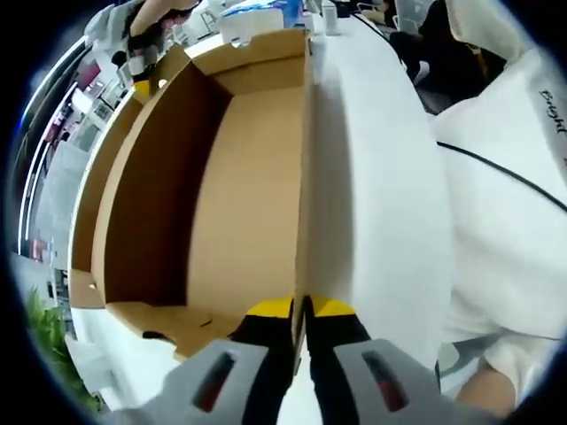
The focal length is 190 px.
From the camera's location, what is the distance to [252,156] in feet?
0.611

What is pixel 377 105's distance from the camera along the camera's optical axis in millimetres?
187

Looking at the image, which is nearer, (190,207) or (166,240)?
(166,240)

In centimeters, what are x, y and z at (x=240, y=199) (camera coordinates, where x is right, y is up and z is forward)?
(-5.4, 1.5, 17.4)

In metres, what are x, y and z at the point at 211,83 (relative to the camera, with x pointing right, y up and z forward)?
(-0.117, 0.180, 0.188)

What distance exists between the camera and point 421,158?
0.161 meters

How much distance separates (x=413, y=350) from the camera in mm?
114

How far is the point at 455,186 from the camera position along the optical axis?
5.94 inches

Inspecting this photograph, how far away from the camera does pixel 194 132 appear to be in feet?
0.606

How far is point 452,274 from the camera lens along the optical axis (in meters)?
0.126

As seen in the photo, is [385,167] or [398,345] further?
[385,167]

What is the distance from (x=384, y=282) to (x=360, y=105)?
19.8cm

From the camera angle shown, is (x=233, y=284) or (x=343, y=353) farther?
(x=233, y=284)

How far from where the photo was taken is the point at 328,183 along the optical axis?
0.170m

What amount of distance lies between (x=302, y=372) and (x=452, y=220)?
0.205 meters

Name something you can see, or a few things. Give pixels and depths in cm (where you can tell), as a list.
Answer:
- brown cardboard shoe box [239,195]: 17.6 cm
- black cable [496,166]

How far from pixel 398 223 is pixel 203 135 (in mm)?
241

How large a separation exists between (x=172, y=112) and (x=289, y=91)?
14.8cm
